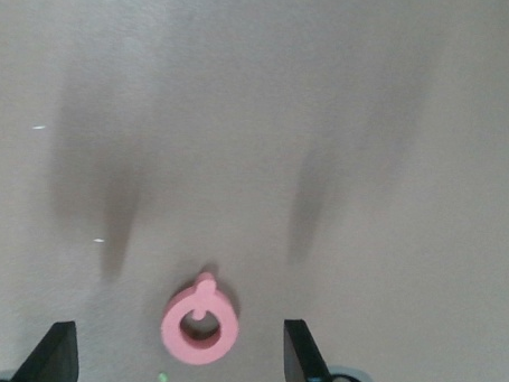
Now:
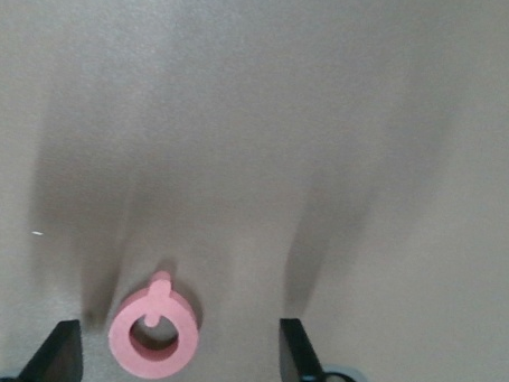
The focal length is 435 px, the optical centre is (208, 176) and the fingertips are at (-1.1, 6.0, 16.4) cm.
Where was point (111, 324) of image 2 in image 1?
[163, 317]
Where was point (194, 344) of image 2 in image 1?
[234, 334]
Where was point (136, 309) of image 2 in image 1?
[185, 305]
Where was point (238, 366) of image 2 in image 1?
[270, 353]
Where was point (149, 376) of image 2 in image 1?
[194, 363]
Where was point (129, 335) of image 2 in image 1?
[178, 327]
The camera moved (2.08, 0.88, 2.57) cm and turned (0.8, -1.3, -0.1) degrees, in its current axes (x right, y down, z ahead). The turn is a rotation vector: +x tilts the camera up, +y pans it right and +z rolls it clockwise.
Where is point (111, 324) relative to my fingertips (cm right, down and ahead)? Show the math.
Same point in image 1: (163, 317)
Lens distortion: small
With the camera's turn undone = (163, 317) rotated by (-0.8, 1.3, 0.1) degrees = (173, 323)
Parallax in x = 173 - 111 = 62 px
Pixels from centre = 173 - 208 = -35 px
Depth = (focal length · move right - pixels from centre · move ahead) / parallax = (435 · 2.08 - (-35) · 2.57) / 62 = (904.8 - (-89.95)) / 62 = 994.75 / 62 = 16.0 cm
Right of the camera = (x - centre x) · depth / focal length = (111 - 208) · 16.0 / 435 = -3.6 cm
Down from the camera = (y - centre y) · depth / focal length = (324 - 176) · 16.0 / 435 = 5.4 cm
From the fingertips = (right, down, depth) - fingertips = (-3.6, 5.4, 16.0) - (-1.1, 6.0, 16.4) = (-2.5, -0.6, -0.4) cm
Between the fingers? maybe
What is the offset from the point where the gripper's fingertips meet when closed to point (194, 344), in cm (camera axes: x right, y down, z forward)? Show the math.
Same point in image 1: (234, 334)
Lens distortion: small
With the camera's turn undone = (234, 334) rotated by (-0.8, 1.3, 0.1) degrees = (244, 341)
Parallax in x = 244 - 194 = 50 px
Pixels from centre = 244 - 208 = 36 px
Depth = (focal length · move right - pixels from centre · move ahead) / parallax = (435 · 2.08 - 36 · 2.57) / 50 = (904.8 - 92.52) / 50 = 812.28 / 50 = 16.2 cm
Right of the camera = (x - centre x) · depth / focal length = (194 - 208) · 16.2 / 435 = -0.5 cm
Down from the camera = (y - centre y) · depth / focal length = (344 - 176) · 16.2 / 435 = 6.3 cm
From the fingertips = (right, down, depth) - fingertips = (-0.5, 6.3, 16.2) - (-1.1, 6.0, 16.4) = (0.6, 0.3, -0.2) cm
Between the fingers? yes
